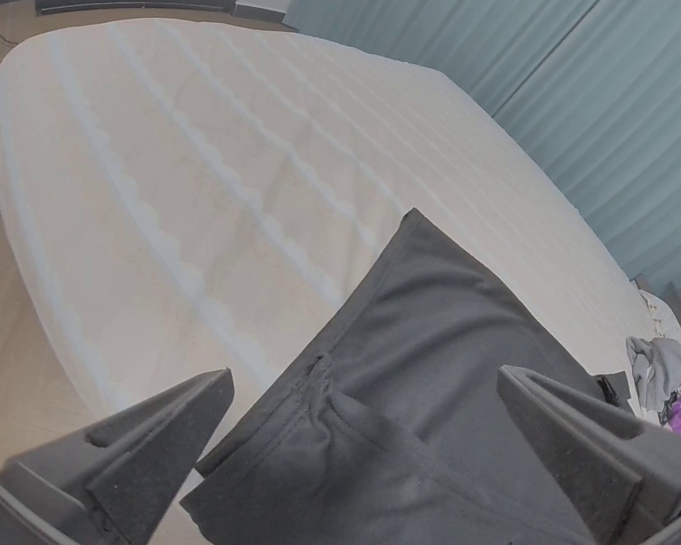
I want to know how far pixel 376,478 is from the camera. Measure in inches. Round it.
Roughly 6 inches
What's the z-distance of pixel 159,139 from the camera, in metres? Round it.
Roughly 0.21 metres
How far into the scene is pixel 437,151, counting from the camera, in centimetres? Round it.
Roughly 47 centimetres
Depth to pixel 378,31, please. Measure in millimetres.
Roughly 1355 millimetres
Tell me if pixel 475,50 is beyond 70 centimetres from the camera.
Yes
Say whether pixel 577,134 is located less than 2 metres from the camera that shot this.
Yes
